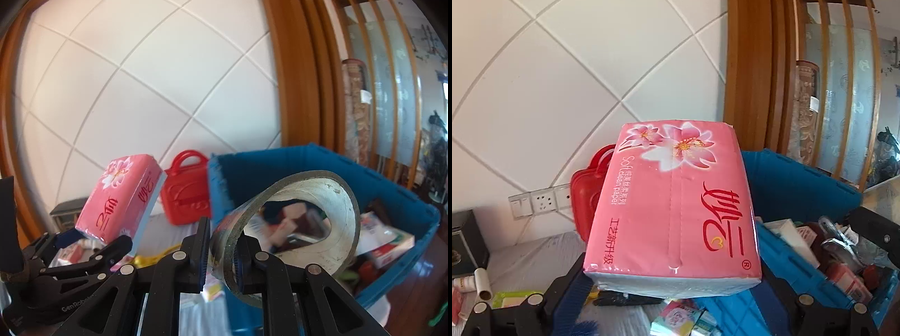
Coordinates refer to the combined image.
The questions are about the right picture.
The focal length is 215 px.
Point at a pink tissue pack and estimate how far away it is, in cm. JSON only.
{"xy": [672, 213], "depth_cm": 10.6}
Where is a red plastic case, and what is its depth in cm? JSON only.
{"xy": [586, 199], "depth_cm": 54.7}
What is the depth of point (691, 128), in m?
0.144
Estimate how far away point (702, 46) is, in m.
0.711
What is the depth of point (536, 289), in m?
0.456
